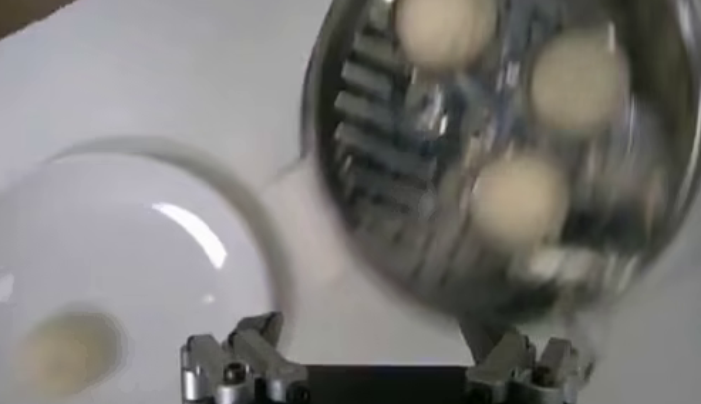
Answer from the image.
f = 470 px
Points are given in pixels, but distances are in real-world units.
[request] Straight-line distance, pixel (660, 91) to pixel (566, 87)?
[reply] ~7.6 centimeters
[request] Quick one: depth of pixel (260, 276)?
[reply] ~50.0 centimeters
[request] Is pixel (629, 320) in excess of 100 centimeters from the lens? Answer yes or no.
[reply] No
